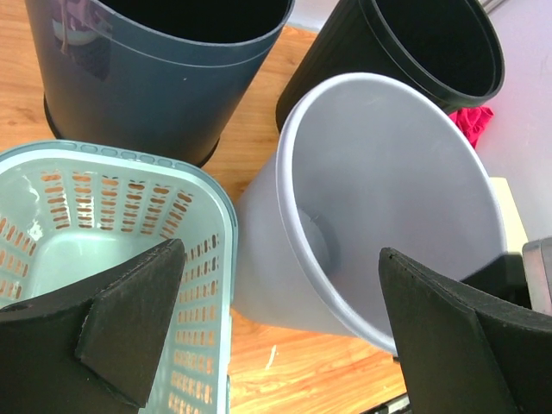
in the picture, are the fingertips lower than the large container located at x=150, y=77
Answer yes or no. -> yes
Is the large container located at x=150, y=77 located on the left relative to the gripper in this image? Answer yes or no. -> yes
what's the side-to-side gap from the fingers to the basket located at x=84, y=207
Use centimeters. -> left by 20.1
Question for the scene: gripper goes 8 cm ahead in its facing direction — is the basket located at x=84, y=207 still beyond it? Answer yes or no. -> yes
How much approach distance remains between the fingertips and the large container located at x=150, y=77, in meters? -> 0.166
